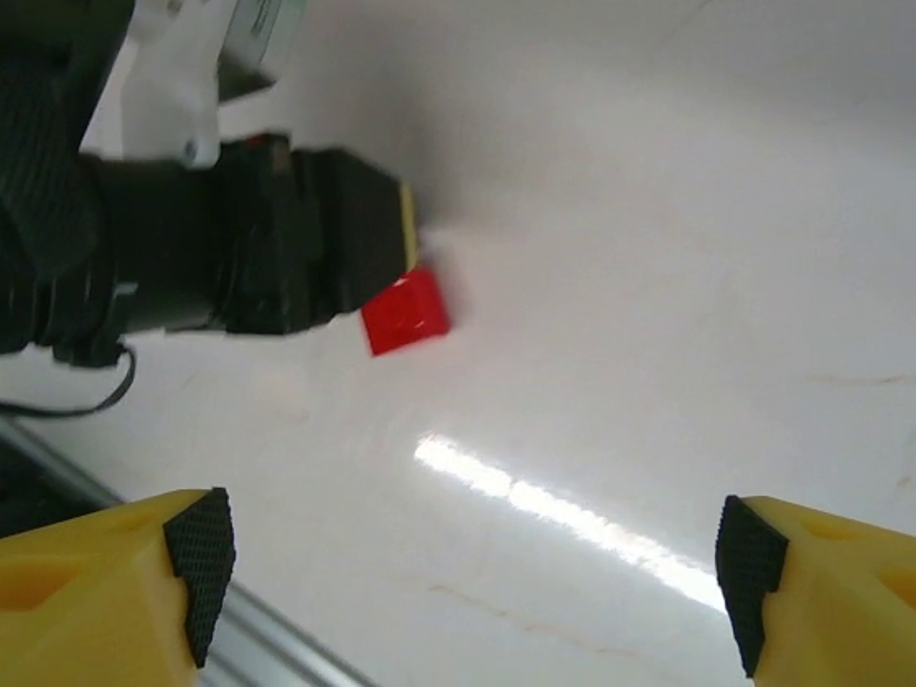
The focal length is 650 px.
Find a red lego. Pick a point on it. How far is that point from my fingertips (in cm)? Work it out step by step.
Where the fingertips would meet: at (475, 523), depth ≈ 9.4 cm
Red lego: at (406, 315), depth ≈ 28.5 cm
Forward = object depth − fingertip depth = 28.5 − 9.4 = 19.1 cm
Right of the fingertips ≈ -2.8 cm
Down from the fingertips ≈ -2.3 cm
Straight-line distance = √(forward² + right² + down²) = √(19.1² + (-2.8)² + (-2.3)²) = 19.4 cm
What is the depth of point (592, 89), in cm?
26.7
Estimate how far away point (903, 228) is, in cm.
21.8
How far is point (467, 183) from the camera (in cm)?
29.3
